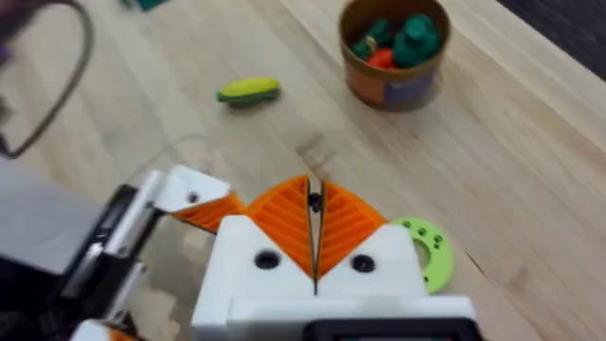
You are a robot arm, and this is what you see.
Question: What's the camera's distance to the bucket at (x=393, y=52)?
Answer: Depth: 44.8 cm.

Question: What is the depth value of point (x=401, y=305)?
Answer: That's 11.0 cm.

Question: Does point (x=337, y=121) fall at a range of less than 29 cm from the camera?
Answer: No

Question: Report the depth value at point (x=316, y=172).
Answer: I'd estimate 47.3 cm.

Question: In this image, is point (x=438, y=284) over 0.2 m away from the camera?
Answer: Yes

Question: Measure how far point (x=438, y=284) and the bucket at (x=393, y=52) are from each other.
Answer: It comes to 28.8 cm.

